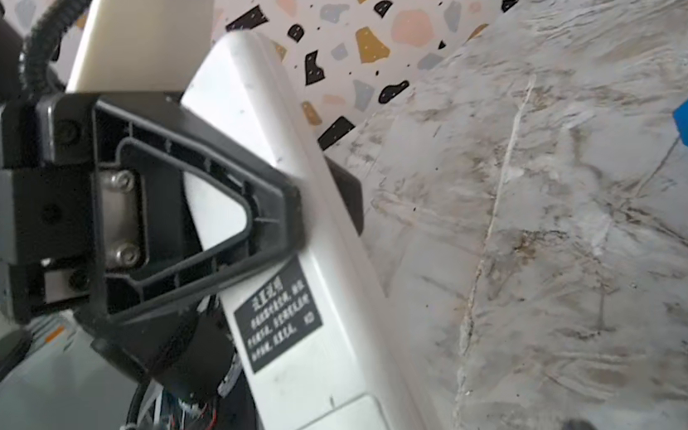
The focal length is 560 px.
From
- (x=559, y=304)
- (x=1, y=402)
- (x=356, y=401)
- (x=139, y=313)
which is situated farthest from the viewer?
(x=1, y=402)

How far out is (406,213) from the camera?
547mm

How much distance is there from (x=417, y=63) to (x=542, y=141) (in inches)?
12.48

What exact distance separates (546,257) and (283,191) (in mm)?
330

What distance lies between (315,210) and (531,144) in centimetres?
41.1

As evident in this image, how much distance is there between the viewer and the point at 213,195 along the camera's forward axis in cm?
16.0

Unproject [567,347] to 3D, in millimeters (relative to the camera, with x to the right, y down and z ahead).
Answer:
(143, 77, 366)

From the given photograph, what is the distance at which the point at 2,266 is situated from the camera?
0.180m

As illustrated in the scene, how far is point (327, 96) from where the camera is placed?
0.770 meters

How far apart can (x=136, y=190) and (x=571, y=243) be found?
1.087 feet

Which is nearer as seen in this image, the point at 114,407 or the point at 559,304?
the point at 559,304

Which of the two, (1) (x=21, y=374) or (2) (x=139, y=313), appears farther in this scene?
(1) (x=21, y=374)

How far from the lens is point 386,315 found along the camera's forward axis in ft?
0.450

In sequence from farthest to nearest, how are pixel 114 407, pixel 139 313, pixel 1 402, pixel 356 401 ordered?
pixel 1 402 > pixel 114 407 > pixel 139 313 > pixel 356 401

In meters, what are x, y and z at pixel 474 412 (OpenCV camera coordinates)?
(0.085, 0.116, 0.378)

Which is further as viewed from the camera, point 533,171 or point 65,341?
point 65,341

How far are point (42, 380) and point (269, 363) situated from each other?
72.4 cm

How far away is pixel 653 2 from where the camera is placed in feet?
1.726

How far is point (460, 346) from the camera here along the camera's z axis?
0.414 meters

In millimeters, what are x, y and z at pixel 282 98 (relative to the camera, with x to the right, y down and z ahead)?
(-17, -30, 150)

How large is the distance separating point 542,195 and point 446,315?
122mm

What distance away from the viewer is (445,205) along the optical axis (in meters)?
0.521

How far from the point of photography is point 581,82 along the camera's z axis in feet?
1.690
